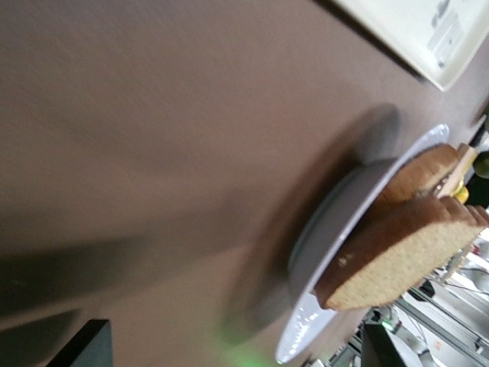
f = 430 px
The slice near (x=383, y=259), left of the hand or right of it? right
Does the TCP fall short of the slice near (x=383, y=259) after 20 cm along its heading? no
